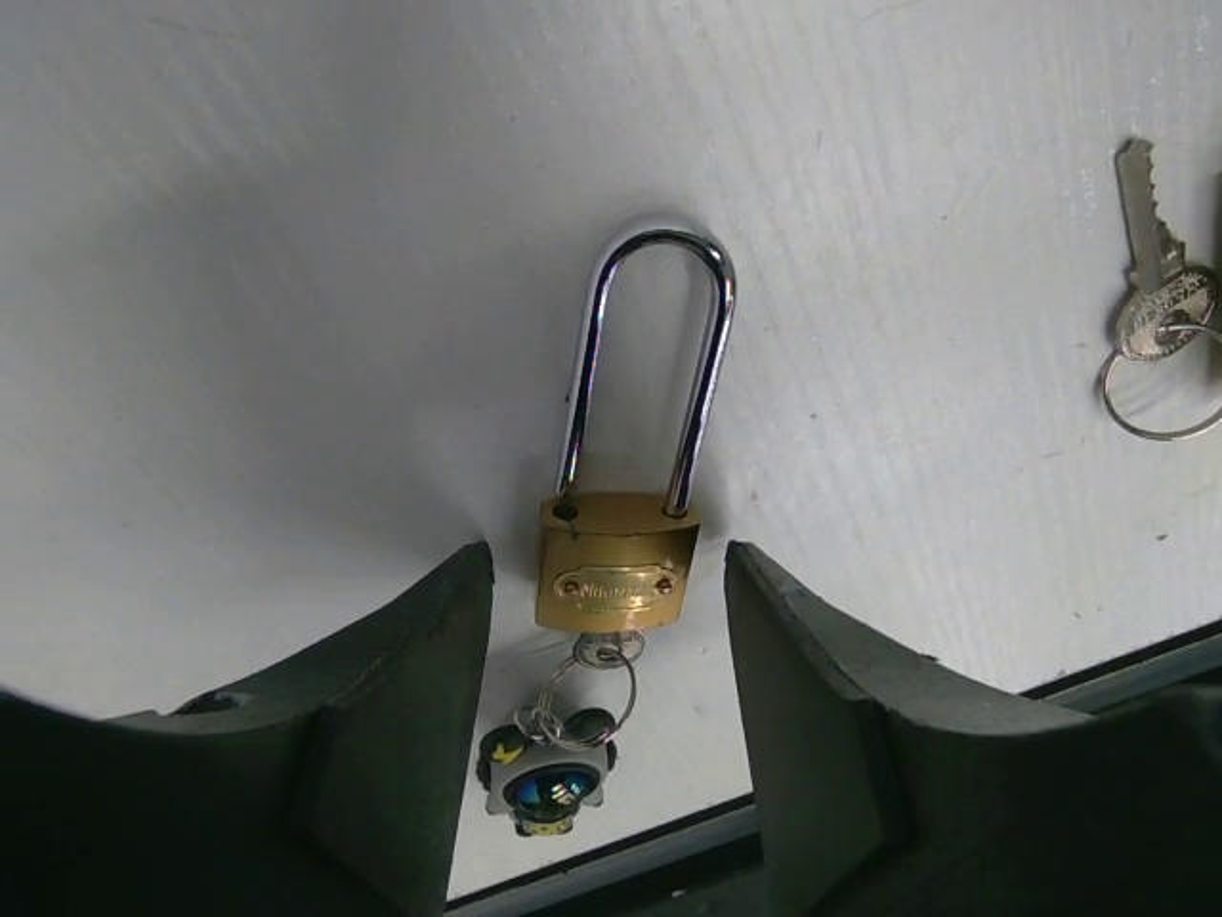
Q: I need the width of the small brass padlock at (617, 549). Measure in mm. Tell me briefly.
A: 24 mm wide.
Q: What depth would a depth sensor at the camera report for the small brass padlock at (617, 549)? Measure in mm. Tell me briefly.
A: Around 136 mm.
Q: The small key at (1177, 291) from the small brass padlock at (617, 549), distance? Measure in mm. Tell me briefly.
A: Roughly 110 mm.
